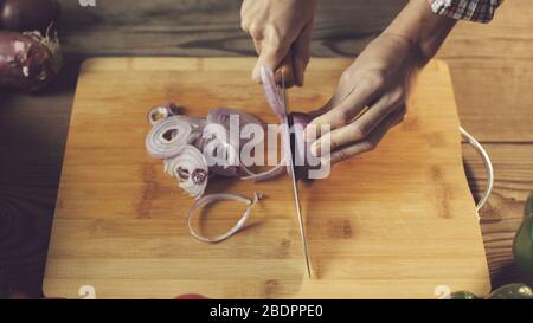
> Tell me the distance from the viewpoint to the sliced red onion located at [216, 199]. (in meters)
1.020 meters
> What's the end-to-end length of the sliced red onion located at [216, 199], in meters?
0.073 meters
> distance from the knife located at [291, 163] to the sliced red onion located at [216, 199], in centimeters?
8.2 centimeters
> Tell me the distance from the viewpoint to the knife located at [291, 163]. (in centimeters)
99.0 centimeters
